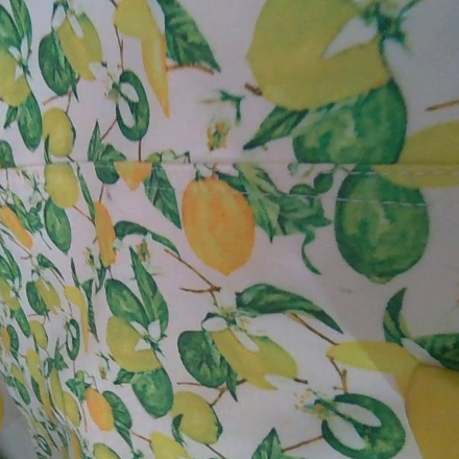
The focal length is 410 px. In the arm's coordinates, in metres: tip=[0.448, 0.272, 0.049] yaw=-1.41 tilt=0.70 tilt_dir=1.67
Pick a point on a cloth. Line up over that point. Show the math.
Cloth: at (212, 224)
Going straight down, the gripper lands at: (275, 325)
Error right in the image ≈ -0.020 m
Error up in the image ≈ 0.027 m
Image right, in the arm's axes = (cos(yaw), sin(yaw)) = (cos(-1.41), sin(-1.41)) = (0.160, -0.987)
Image up, in the arm's axes = (-sin(yaw), cos(yaw)) = (0.987, 0.160)
Move = error right · image right + error up · image up = -0.020 · (0.160, -0.987) + 0.027 · (0.987, 0.160) = (0.023, 0.024) m
Goal = tip + move = (0.448, 0.272) + (0.023, 0.024) = (0.471, 0.296) m
Length of the move = √(0.023² + 0.024²) = 0.033 m
Lined up already (within 0.02 m)? 0.033 ≥ 0.02, so no
